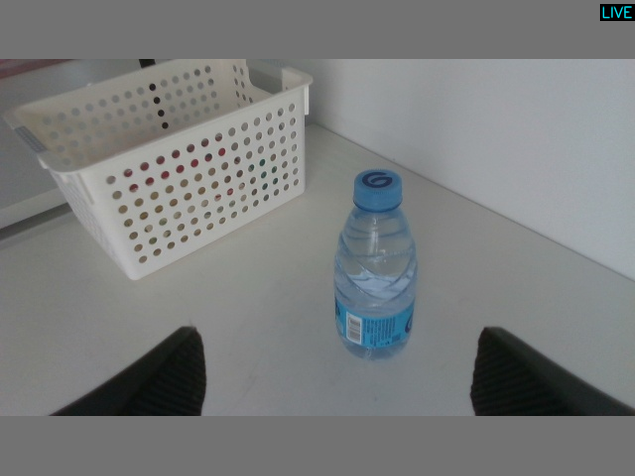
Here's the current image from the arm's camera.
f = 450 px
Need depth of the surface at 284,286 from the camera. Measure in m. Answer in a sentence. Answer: The camera is 0.453 metres from the surface at 284,286.
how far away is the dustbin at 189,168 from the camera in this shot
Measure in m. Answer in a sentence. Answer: It's roughly 0.439 metres from the lens.
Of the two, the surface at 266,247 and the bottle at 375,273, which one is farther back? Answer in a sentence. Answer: The surface at 266,247, it's more distant.
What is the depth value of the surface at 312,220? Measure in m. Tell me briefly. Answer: Depth: 0.538 metres.
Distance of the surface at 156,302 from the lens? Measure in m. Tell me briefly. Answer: 0.448 metres, roughly.
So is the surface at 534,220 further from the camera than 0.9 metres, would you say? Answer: No.
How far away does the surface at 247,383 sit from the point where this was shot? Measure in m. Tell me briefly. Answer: Around 0.368 metres.
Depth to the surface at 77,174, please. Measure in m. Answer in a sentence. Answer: Its depth is about 0.372 metres.
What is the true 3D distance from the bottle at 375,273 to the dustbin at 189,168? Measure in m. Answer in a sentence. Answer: My estimate is 0.229 metres.
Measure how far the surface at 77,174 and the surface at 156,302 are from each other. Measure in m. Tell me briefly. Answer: roughly 0.144 metres
